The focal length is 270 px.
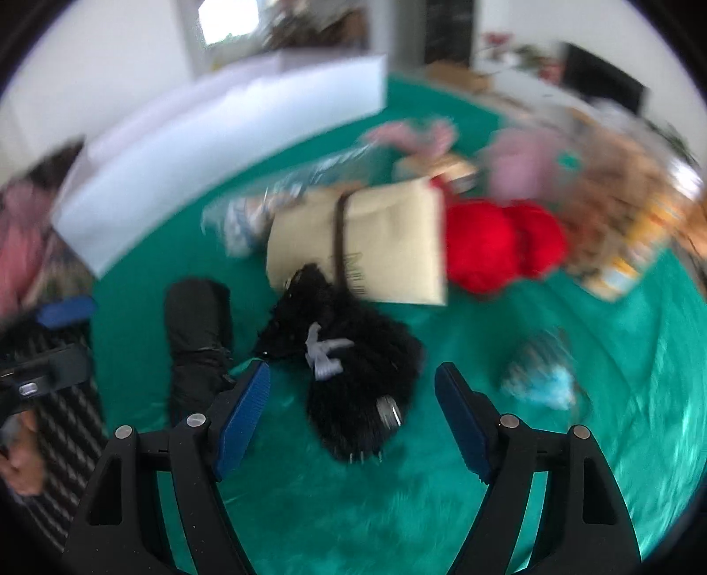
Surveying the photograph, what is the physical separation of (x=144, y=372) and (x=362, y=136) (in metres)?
0.36

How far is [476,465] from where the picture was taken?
0.207 feet

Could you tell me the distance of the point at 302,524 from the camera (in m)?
0.11

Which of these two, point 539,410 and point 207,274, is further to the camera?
point 207,274

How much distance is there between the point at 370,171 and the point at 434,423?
0.779ft

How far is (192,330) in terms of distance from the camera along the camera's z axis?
133 millimetres

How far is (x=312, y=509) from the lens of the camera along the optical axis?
113mm

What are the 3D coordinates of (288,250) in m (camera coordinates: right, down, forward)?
(-0.038, -0.027, 0.166)

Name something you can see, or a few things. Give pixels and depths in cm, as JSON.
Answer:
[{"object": "beige rolled cloth", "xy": [371, 248], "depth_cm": 14.8}, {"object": "black wrapped roll", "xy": [199, 336], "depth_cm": 13.2}, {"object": "small blue packet", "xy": [544, 376], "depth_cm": 11.4}]

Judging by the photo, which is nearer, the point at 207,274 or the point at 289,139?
the point at 207,274

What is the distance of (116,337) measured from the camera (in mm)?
177

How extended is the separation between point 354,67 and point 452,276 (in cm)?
28.2

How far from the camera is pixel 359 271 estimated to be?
0.15m

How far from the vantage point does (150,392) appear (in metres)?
0.15

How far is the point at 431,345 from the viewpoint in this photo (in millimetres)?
164

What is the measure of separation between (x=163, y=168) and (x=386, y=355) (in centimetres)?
26.1

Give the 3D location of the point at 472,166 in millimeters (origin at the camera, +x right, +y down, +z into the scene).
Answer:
(123, -126, 233)

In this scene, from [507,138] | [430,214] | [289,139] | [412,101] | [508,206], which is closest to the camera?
[430,214]
